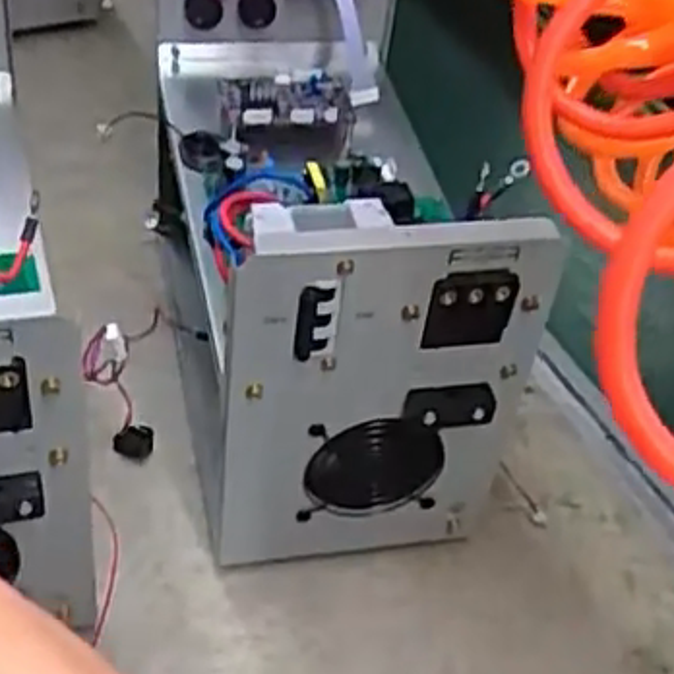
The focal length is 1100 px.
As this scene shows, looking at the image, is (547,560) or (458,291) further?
(547,560)

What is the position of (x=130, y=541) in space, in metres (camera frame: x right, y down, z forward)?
(-0.142, 0.141, 0.748)

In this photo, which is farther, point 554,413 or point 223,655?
point 554,413

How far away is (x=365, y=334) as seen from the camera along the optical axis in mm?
594

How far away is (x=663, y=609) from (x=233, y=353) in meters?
0.368

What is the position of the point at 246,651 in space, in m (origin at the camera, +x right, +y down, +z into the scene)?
(-0.058, 0.203, 0.701)

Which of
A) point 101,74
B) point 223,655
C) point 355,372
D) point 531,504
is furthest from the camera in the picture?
point 101,74

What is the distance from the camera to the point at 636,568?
30.51 inches

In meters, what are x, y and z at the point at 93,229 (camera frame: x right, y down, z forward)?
(-0.223, -0.098, 1.007)

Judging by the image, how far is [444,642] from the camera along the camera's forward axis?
71.2cm

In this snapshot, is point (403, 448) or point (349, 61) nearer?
point (403, 448)

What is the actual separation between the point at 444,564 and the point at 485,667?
0.255 ft

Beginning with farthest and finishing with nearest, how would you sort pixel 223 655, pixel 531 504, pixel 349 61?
1. pixel 349 61
2. pixel 531 504
3. pixel 223 655

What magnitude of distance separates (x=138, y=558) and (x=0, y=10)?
0.393 m

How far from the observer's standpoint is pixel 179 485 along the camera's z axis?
785 millimetres

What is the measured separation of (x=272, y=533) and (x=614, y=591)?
245 millimetres

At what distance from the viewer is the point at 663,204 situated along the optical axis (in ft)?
0.719

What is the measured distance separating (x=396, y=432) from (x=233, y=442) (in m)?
0.097

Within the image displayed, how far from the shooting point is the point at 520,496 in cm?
79.8

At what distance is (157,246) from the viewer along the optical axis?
960 millimetres

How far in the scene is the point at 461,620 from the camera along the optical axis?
720 mm

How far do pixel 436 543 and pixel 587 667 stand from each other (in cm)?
12.8

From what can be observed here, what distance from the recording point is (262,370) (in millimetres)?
602
